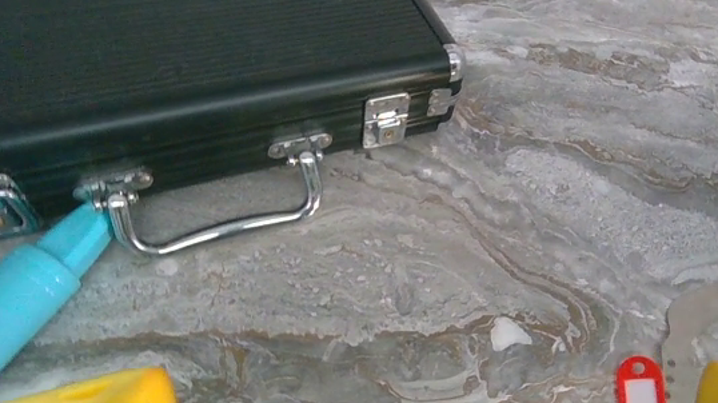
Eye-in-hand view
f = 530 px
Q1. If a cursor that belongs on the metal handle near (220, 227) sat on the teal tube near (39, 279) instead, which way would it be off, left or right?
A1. Left.

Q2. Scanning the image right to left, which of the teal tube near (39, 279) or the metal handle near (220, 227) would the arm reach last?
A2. The teal tube.

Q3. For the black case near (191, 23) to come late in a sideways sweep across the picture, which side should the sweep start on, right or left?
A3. Right.

